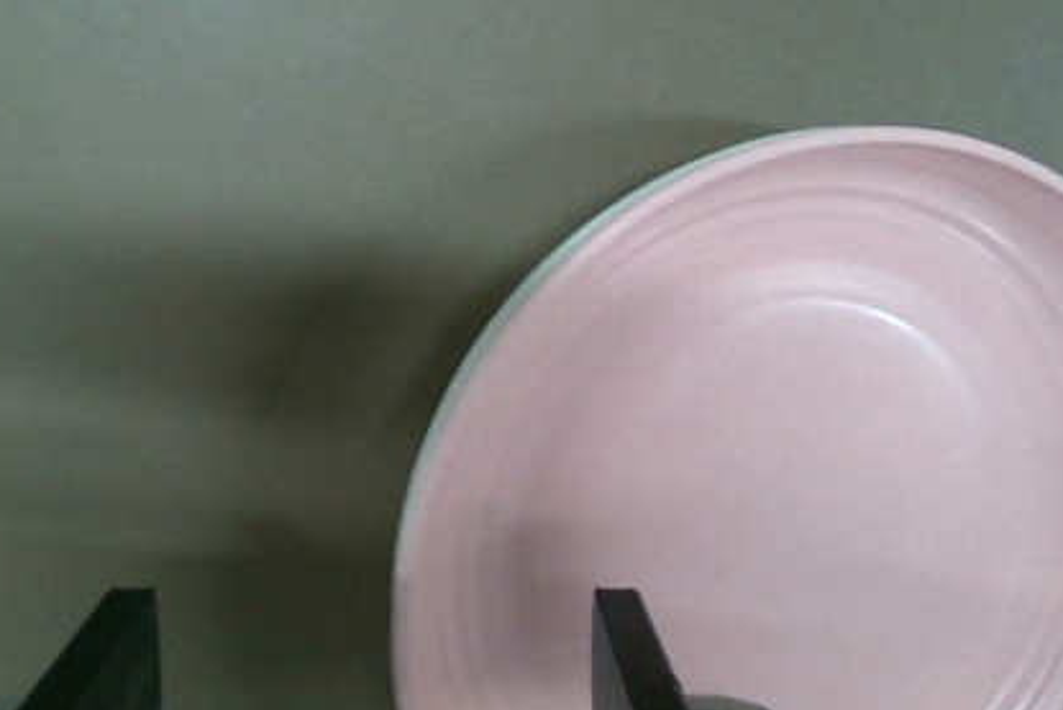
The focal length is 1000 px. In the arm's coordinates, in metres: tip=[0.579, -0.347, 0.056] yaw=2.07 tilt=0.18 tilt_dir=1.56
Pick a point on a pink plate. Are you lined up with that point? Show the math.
Pink plate: at (856, 396)
Spot straight below the gripper: (346, 483)
Error right in the picture ≈ 0.120 m
Error up in the picture ≈ 0.015 m
Picture right, in the arm's axes = (cos(yaw), sin(yaw)) = (cos(2.07), sin(2.07)) = (-0.479, 0.878)
Picture up, in the arm's axes = (-sin(yaw), cos(yaw)) = (-0.878, -0.479)
Move = error right × picture right + error up × picture up = 0.120 × (-0.479, 0.878) + 0.015 × (-0.878, -0.479) = (-0.071, 0.098) m
Target = tip + move = (0.579, -0.347) + (-0.071, 0.098) = (0.508, -0.249) m
Distance to move = √((-0.071)² + 0.098²) = 0.121 m
Lined up (within 0.02 m)? 0.121 ≥ 0.02, so no
